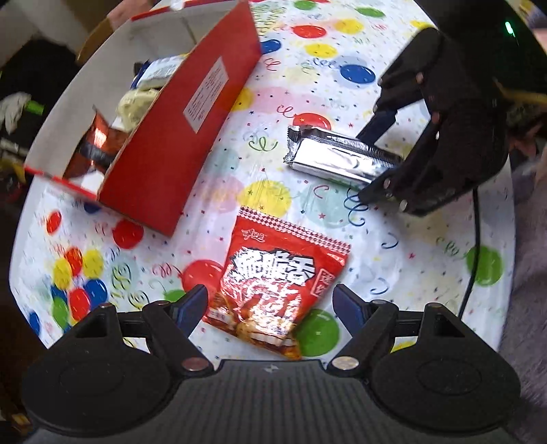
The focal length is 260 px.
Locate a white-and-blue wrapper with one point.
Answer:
(161, 70)

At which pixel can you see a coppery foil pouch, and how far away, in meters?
[97, 137], 0.201 meters

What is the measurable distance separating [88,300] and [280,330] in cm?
24.5

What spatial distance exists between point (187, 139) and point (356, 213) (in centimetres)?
17.1

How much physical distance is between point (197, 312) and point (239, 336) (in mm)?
73

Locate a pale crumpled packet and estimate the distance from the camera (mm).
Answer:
(135,102), 265 mm

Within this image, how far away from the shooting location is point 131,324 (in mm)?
85

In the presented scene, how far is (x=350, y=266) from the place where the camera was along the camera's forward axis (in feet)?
0.694

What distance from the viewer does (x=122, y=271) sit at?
0.819 feet

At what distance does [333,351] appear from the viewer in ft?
0.638

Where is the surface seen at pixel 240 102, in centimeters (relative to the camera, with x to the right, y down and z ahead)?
(-3.6, -15.1, 28.1)

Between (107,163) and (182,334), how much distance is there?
204mm

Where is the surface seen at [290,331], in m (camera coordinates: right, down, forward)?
(0.014, 0.074, 0.173)

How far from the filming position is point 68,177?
20.5 centimetres

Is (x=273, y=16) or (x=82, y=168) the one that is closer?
(x=82, y=168)

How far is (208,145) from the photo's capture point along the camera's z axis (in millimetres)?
262

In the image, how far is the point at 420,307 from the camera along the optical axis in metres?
0.189

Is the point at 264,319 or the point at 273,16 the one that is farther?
the point at 273,16

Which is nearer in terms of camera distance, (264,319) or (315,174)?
(264,319)

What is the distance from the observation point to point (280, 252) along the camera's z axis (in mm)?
203
